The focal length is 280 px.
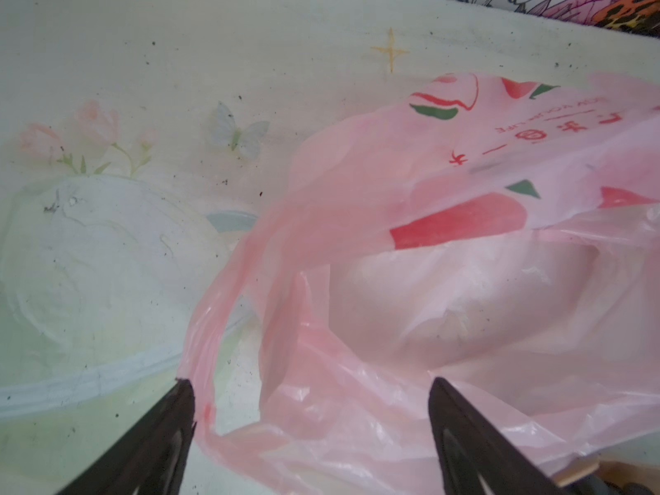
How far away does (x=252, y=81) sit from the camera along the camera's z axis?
209 millimetres

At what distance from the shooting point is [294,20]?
21.7 cm

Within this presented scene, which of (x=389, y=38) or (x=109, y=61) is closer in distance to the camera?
(x=109, y=61)

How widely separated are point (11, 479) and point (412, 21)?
1.428 ft

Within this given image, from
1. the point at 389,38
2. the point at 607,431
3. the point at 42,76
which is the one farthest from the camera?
the point at 389,38

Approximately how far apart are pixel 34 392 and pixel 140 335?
0.07 meters

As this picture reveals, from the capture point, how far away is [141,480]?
0.06m

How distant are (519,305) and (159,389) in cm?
30.9

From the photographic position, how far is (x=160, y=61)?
193 millimetres

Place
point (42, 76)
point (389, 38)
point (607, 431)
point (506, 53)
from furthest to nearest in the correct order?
point (506, 53)
point (389, 38)
point (607, 431)
point (42, 76)

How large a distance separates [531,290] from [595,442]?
11.4 cm

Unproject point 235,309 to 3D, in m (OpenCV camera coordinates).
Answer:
(-0.072, 0.043, 0.207)

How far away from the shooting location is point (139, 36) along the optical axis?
0.19 metres

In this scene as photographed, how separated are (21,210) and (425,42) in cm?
33.2

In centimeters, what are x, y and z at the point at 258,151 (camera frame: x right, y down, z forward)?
(-5.6, -6.9, 21.0)

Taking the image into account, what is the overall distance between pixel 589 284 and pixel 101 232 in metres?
0.43

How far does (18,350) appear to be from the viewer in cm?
17.3

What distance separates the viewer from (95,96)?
7.18 inches

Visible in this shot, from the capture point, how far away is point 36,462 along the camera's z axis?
176mm

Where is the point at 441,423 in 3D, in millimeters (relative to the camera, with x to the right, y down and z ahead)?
(32, 48, 85)

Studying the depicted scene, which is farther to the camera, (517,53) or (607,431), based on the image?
(517,53)

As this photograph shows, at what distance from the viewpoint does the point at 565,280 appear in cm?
28.2

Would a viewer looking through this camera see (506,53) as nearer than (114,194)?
No
